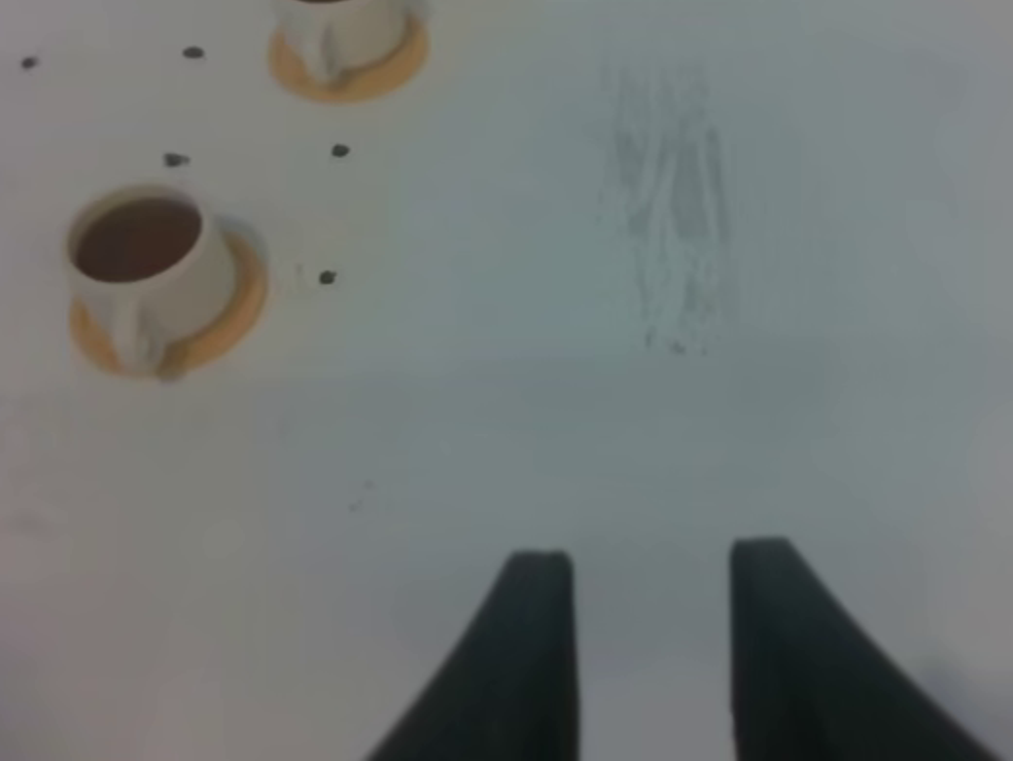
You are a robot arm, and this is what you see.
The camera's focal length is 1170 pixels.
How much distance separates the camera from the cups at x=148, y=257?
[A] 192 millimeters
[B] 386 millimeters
[B] 386 millimeters
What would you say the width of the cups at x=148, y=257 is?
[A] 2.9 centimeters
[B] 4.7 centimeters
[B] 4.7 centimeters
